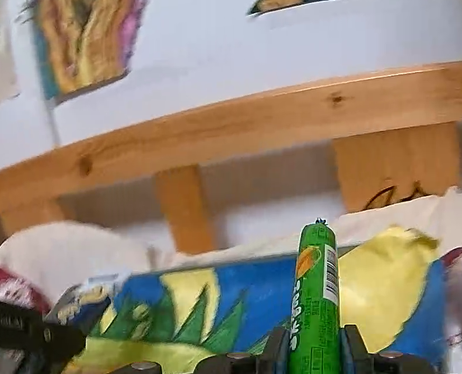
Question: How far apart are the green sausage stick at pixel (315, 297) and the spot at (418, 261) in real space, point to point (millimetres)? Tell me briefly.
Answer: I get 162 millimeters.

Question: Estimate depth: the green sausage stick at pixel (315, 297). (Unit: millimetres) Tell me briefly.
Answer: Depth: 138 millimeters.

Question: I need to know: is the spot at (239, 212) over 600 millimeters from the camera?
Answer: Nope

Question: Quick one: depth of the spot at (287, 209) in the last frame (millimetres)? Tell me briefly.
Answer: Roughly 465 millimeters from the viewpoint.

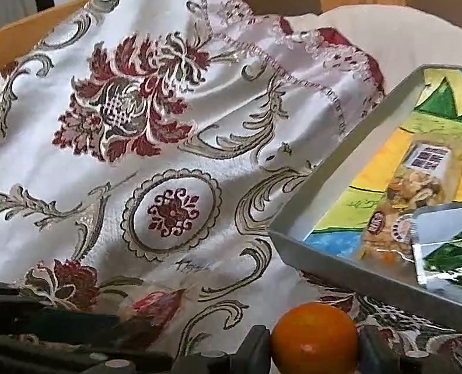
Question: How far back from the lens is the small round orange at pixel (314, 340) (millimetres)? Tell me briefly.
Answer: Approximately 126 millimeters.

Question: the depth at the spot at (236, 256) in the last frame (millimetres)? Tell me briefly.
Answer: Approximately 317 millimeters.

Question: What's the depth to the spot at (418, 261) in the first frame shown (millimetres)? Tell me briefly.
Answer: 267 millimeters or so.

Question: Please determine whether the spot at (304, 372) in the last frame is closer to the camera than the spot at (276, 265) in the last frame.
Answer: Yep

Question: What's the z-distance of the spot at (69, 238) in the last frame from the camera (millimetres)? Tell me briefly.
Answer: Its depth is about 306 millimeters.

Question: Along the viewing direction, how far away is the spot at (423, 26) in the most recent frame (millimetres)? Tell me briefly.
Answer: I'd estimate 423 millimeters.

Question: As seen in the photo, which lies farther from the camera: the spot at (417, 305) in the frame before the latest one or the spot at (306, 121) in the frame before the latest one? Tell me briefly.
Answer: The spot at (306, 121) in the frame before the latest one.

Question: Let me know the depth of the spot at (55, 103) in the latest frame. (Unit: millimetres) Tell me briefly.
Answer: Roughly 437 millimeters.

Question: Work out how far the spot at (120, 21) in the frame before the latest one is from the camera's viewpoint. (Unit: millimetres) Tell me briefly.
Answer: About 493 millimeters.

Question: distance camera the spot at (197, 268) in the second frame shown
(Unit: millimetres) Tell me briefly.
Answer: Around 315 millimeters.

